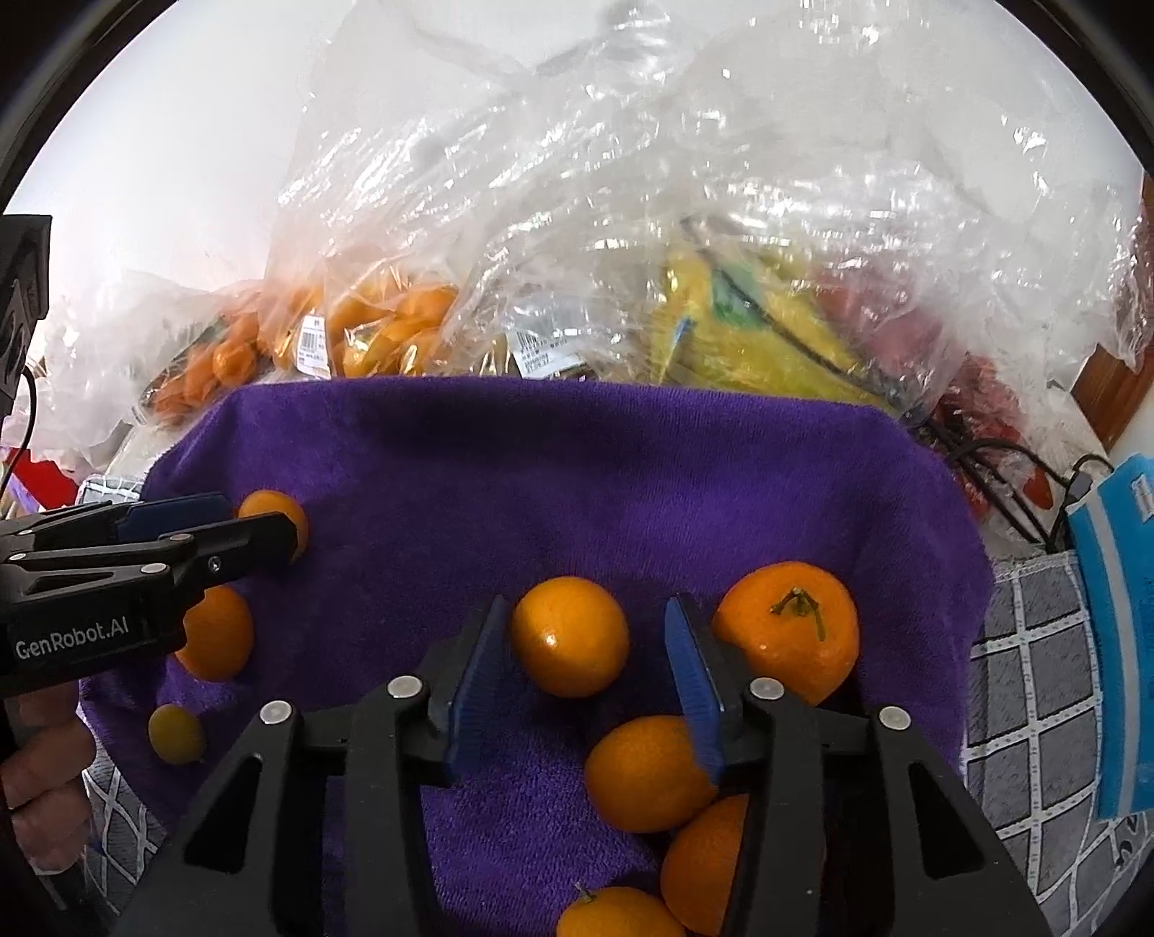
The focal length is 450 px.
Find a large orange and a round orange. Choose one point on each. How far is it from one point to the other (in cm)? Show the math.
Large orange: pixel (791, 616), depth ~ 9.9 cm
Round orange: pixel (567, 629), depth ~ 10.9 cm
Difference across the image ~ 5.6 cm
Depth difference = 10.9 - 9.9 = 1.0 cm
Straight-line distance = sqrt(difference across the image**2 + depth difference**2) = sqrt(5.6**2 + 1.0**2) = 5.7 cm
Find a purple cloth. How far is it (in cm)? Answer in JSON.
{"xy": [442, 496], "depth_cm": 17.4}
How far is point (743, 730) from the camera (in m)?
0.068
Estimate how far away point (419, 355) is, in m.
0.212
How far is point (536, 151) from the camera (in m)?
0.169
